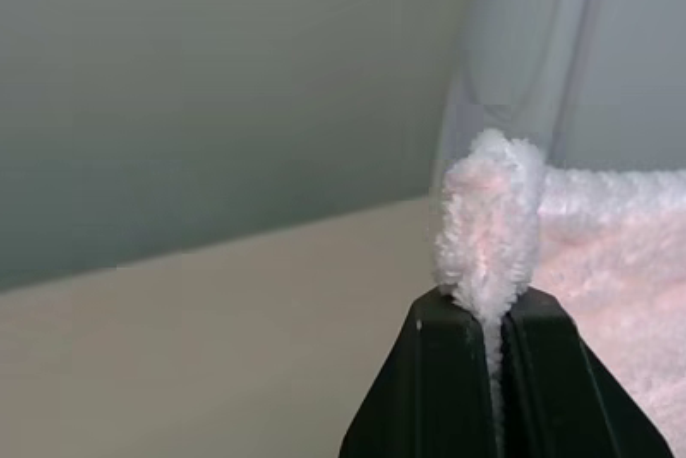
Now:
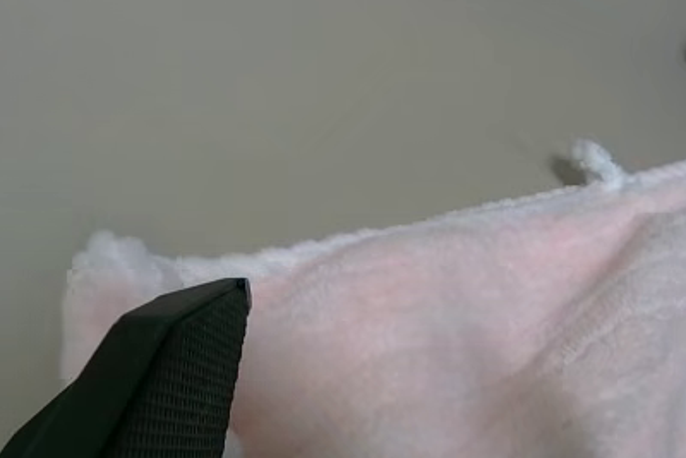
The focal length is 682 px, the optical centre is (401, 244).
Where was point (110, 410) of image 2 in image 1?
on the gripper
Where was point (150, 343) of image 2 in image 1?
on the gripper
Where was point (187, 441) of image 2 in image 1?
on the gripper
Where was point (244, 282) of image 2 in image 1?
on the gripper
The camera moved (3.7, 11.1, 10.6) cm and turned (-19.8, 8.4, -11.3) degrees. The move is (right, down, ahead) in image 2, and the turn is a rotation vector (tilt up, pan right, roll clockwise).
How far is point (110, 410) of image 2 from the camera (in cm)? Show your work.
Match in image 1: it moves with the camera, so can't triangulate
Estimated depth ≈ 6.4 cm
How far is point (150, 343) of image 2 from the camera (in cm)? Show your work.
Match in image 1: it moves with the camera, so can't triangulate
Estimated depth ≈ 7.3 cm
